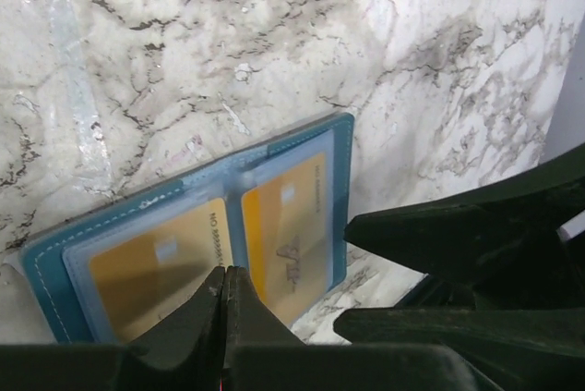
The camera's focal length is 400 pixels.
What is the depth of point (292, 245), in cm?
19.2
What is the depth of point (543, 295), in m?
0.171
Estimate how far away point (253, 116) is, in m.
0.162
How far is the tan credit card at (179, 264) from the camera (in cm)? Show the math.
Real size ≈ 5.3 cm
Edges: (103, 302), (229, 241)
Size in the image = √((229 - 103)² + (302 - 241)²) = 140 px
Distance from the camera = focal length × real size / size in the image = 400 × 5.3 / 140 = 15.1 cm
